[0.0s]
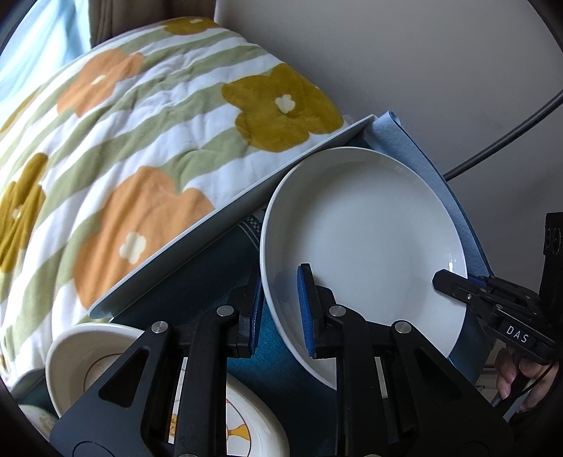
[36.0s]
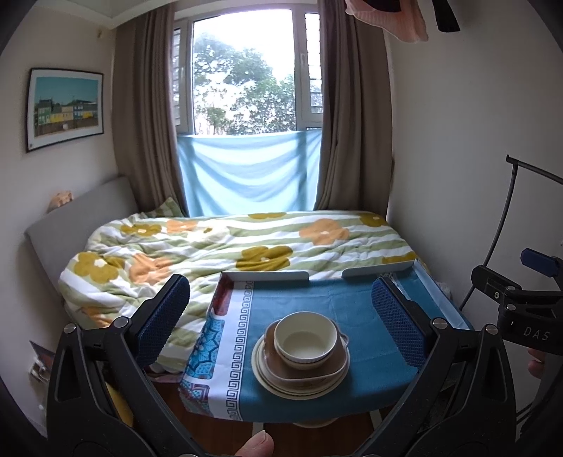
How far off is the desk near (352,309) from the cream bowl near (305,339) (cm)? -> About 22.3 cm.
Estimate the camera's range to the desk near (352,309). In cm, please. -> About 51.1 cm.
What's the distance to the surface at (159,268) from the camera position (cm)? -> About 95.3 cm.
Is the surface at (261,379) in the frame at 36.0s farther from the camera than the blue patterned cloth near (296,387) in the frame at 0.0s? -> Yes.
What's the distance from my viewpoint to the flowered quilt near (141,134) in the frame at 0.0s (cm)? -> About 33.0 cm.
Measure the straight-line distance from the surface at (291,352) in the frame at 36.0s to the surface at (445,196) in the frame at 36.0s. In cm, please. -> About 97.1 cm.
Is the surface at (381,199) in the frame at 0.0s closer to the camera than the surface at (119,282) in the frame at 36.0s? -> Yes.
